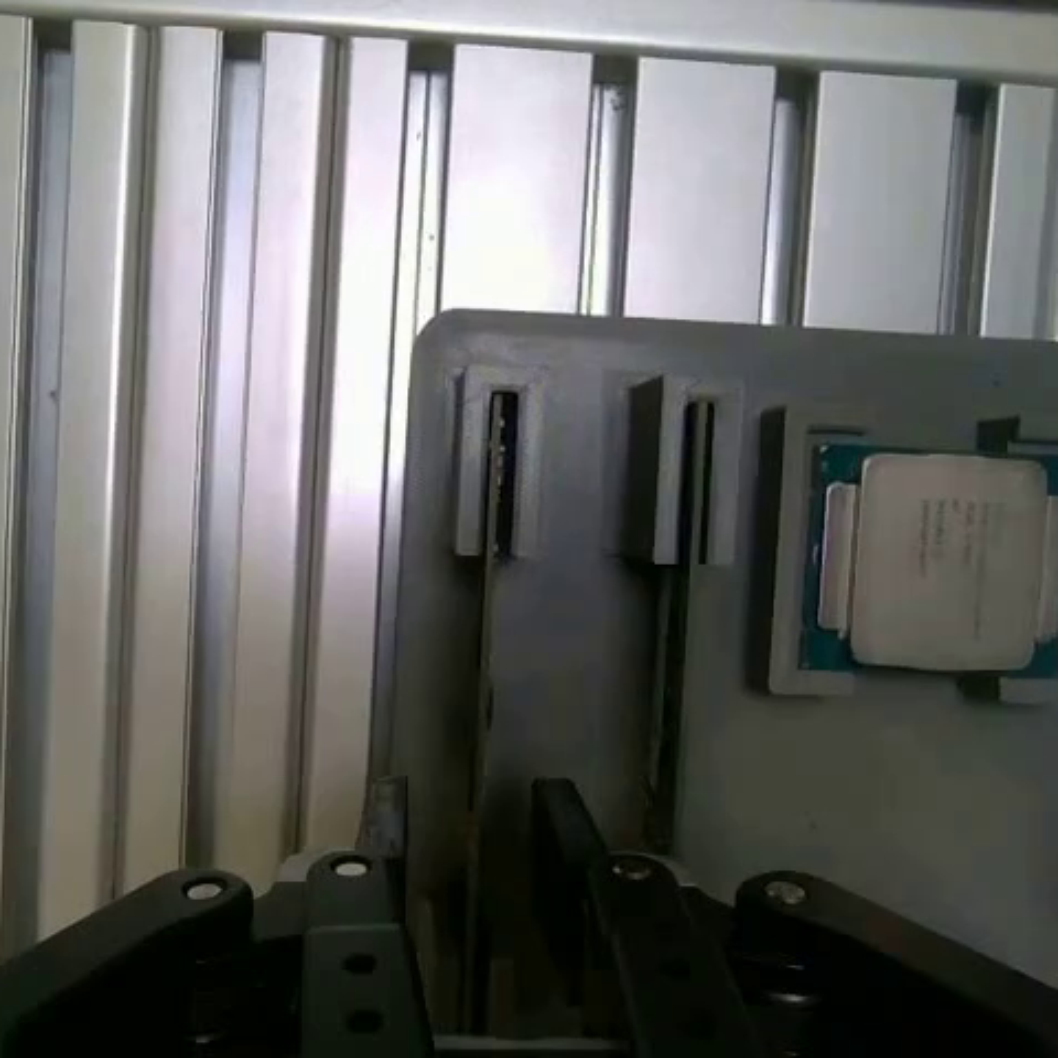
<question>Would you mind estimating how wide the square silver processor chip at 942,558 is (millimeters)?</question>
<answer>40 millimeters.</answer>
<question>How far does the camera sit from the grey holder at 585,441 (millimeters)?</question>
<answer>180 millimeters.</answer>
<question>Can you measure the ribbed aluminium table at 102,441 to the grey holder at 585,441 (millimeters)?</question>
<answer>103 millimeters.</answer>
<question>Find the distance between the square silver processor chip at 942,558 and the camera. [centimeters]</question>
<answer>16.9 centimeters.</answer>
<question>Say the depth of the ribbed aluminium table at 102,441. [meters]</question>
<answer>0.188 meters.</answer>
